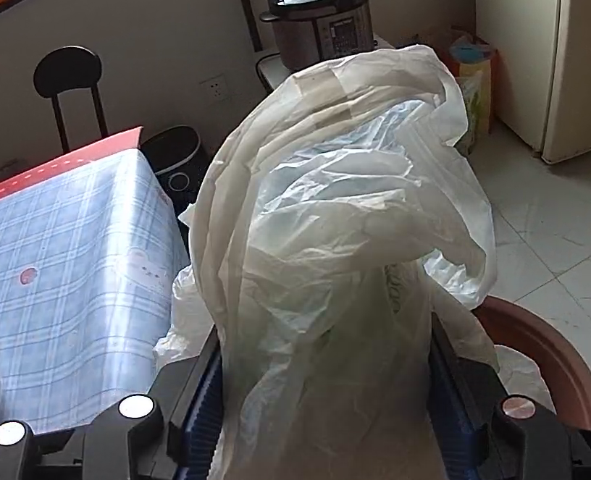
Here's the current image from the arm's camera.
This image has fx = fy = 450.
**I want the one farther from the camera, the pink bin at (557, 378) or the surface at (211, 121).**
the surface at (211, 121)

**checking depth order, the surface at (560, 126) or the bunched white bag at (341, 276) nearer the camera?**
the bunched white bag at (341, 276)

**The surface at (281, 405) to the surface at (308, 48), how far?**
approx. 1.113 m

**Give the 3D distance separating the pink bin at (557, 378) and the bunched white bag at (341, 276).**
approx. 0.306 m

**Verify: the surface at (308, 48) has smaller depth from the camera than the surface at (250, 172). Return a boolean.**
false

**How far from the camera would you say the surface at (281, 405) is?**
approx. 0.088 m

**I'd like the distance from the camera to the surface at (371, 293).**
approx. 0.094 m

